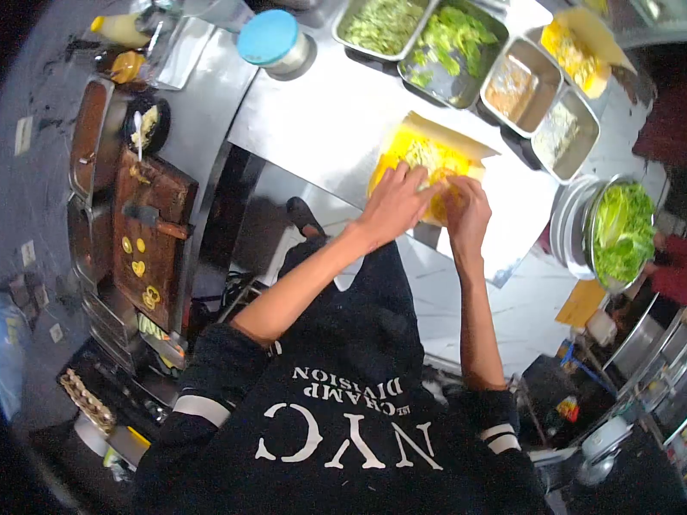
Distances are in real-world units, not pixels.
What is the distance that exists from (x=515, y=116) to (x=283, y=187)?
108.2 cm

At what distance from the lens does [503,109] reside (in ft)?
1.227

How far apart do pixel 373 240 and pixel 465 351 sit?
0.231m

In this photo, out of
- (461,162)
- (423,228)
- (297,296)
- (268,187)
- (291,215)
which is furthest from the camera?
(291,215)

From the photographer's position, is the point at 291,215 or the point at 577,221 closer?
the point at 577,221

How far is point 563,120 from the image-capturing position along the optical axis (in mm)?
342

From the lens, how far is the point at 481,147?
41.3 cm

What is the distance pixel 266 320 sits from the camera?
0.329 meters

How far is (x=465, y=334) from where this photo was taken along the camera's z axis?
38.0cm

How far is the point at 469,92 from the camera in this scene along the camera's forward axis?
369 mm

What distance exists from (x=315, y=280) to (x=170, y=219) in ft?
1.332

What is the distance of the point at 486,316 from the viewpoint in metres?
0.364

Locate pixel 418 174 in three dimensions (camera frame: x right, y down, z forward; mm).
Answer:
(110, -124, 369)

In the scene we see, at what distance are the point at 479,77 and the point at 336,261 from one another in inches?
16.66

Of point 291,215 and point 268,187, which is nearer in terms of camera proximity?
point 268,187

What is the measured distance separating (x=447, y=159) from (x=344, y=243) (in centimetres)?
24.1

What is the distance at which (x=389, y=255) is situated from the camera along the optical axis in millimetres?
824

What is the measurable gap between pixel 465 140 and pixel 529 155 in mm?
145

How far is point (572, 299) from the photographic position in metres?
1.454

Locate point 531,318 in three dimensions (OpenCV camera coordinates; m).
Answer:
(1.289, 0.441, 1.459)

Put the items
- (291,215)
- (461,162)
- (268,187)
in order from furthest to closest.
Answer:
(291,215), (268,187), (461,162)

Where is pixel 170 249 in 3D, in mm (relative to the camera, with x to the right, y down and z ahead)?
(-448, -17, 572)

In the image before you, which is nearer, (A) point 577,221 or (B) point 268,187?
(A) point 577,221
